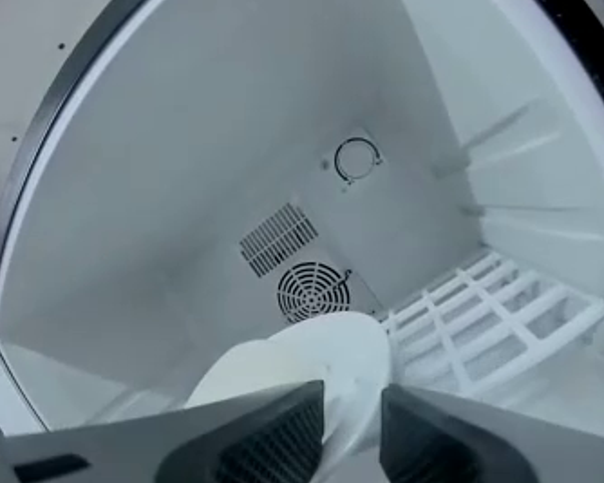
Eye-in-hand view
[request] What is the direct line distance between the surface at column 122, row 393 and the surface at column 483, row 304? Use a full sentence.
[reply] The segment joining the surface at column 122, row 393 and the surface at column 483, row 304 has a length of 12.8 inches.
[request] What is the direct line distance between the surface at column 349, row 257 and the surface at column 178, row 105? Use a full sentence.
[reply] The segment joining the surface at column 349, row 257 and the surface at column 178, row 105 has a length of 8.3 inches.
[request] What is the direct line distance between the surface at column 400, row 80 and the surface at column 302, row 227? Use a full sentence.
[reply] The segment joining the surface at column 400, row 80 and the surface at column 302, row 227 has a length of 7.0 inches.
